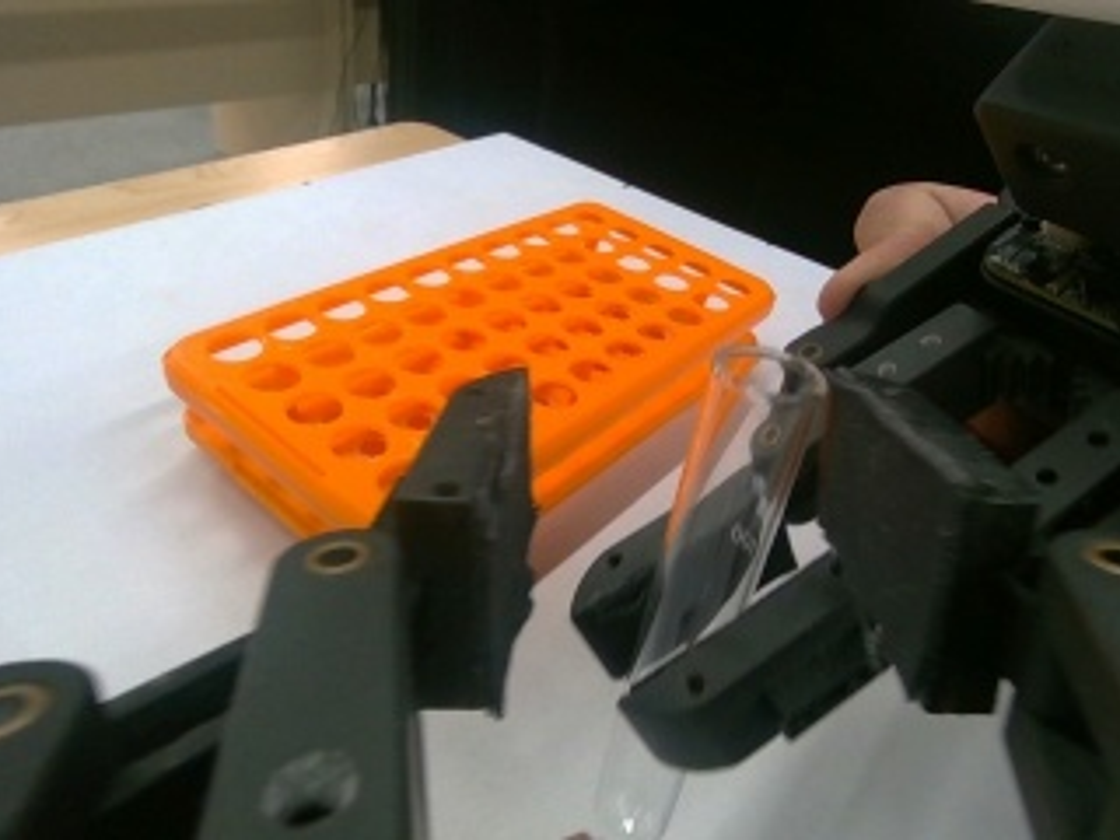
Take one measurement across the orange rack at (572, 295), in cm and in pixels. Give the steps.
True span ≈ 24.3 cm
Edge pixels: (228, 468), (765, 285)
Span in the image = √((765 − 228)² + (468 − 285)²) = 567 px
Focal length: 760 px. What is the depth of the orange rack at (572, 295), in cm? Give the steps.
Depth = focal length × true span ÷ span in the image = 760 × 24.3 ÷ 567 = 32.6 cm
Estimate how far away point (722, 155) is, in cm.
118.9
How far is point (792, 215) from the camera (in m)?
1.145
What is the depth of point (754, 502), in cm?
10.5
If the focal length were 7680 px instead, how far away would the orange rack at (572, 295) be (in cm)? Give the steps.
Depth = focal length × true span ÷ span in the image = 7680 × 24.3 ÷ 567 = 329.1 cm
